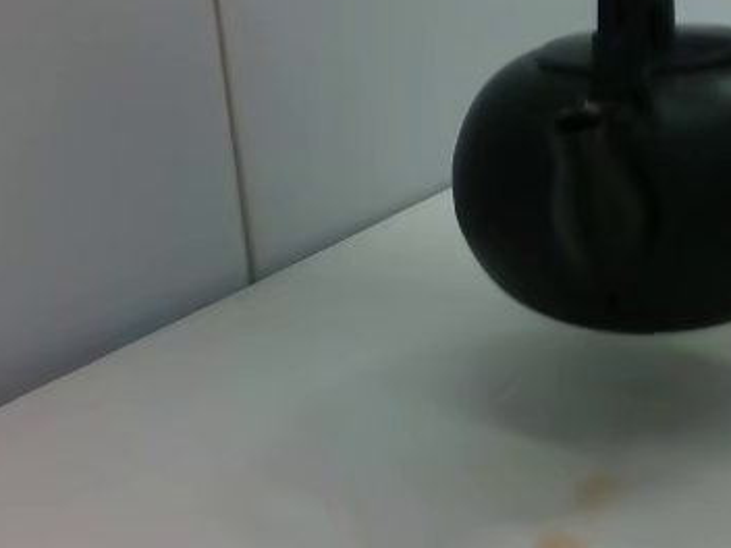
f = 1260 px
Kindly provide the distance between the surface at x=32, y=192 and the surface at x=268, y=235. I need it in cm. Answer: About 13.5 centimetres.
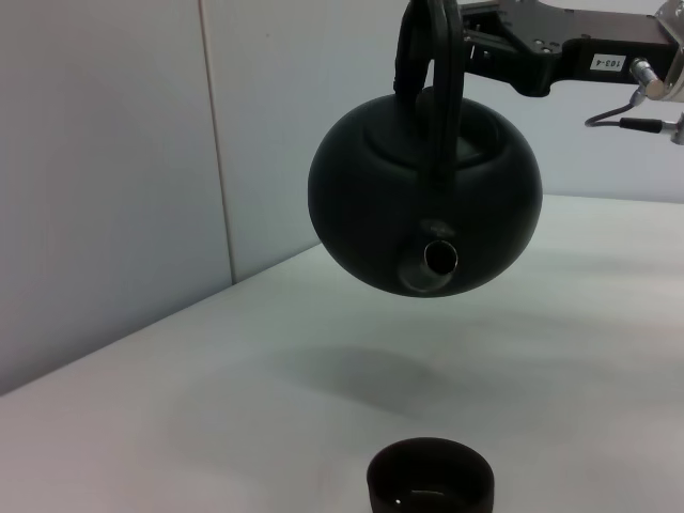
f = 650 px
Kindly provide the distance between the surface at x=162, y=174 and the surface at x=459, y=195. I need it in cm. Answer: About 29.6 centimetres.
